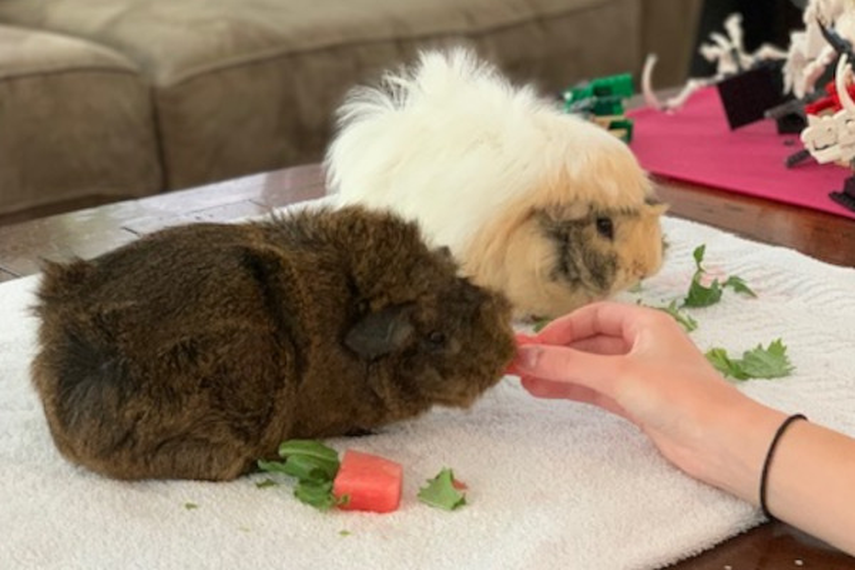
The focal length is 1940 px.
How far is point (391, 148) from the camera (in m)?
1.14
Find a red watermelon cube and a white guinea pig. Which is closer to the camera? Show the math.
Red watermelon cube: pixel (368, 482), depth ≈ 93.4 cm
White guinea pig: pixel (499, 183), depth ≈ 110.3 cm
Comparison: 93.4 < 110.3
Answer: red watermelon cube
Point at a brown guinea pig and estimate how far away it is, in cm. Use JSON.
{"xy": [255, 339], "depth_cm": 92.5}
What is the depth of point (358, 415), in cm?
98.3
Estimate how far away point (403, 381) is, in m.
0.98
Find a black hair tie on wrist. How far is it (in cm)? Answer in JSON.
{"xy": [770, 462], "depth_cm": 91.6}
